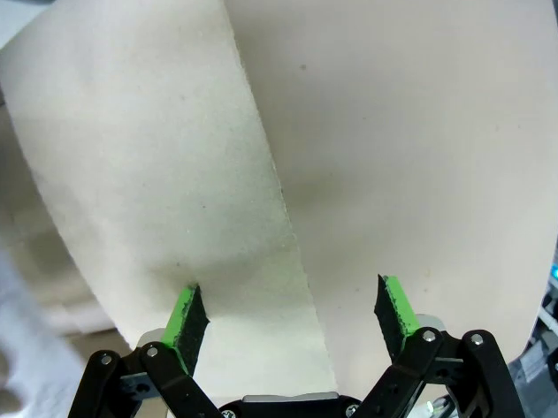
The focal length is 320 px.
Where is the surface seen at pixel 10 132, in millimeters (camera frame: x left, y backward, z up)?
(235, -208, 69)

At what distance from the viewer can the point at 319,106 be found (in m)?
0.236

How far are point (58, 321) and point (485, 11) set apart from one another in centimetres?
53.1

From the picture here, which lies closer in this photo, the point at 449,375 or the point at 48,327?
the point at 449,375

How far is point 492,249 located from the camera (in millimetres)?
304

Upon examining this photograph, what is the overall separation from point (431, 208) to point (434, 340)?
20.9 centimetres

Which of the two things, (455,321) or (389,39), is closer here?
(389,39)

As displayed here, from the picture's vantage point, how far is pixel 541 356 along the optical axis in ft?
3.924

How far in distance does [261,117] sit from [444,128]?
0.513 ft

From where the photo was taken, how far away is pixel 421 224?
28.3 centimetres

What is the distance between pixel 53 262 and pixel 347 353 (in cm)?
33.0

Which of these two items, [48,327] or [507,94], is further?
[48,327]

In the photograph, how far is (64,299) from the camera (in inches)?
10.76

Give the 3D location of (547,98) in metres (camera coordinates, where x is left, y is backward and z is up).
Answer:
(-0.283, -0.241, 0.119)

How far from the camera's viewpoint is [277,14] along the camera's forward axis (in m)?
0.208

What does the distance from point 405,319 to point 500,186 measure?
0.253 metres

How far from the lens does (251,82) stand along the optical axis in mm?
226

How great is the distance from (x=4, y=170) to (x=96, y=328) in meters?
0.186

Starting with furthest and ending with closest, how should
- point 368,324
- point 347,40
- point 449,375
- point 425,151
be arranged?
point 368,324, point 425,151, point 347,40, point 449,375

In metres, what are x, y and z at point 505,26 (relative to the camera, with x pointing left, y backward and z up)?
(-0.210, -0.213, 0.171)

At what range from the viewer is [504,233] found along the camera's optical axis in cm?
29.8

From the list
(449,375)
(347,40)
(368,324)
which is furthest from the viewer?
(368,324)

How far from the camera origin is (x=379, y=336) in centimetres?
33.4
